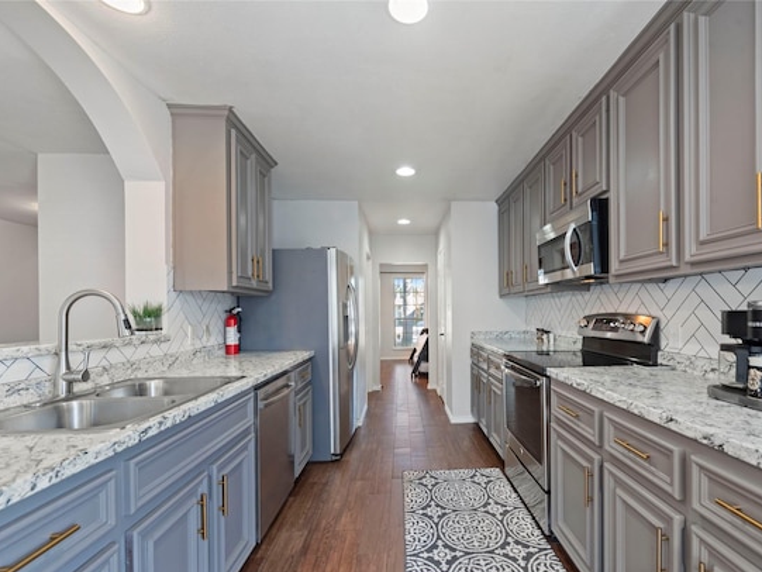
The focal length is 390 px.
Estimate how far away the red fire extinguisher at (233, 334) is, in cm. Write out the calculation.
Edges: (233, 307), (231, 355)
True size ≈ 36.1 cm
Size in the image = √((233 - 231)² + (355 - 307)²) = 48 px
Depth = focal length × true size / size in the image = 390 × 36.1 / 48 = 293.3 cm
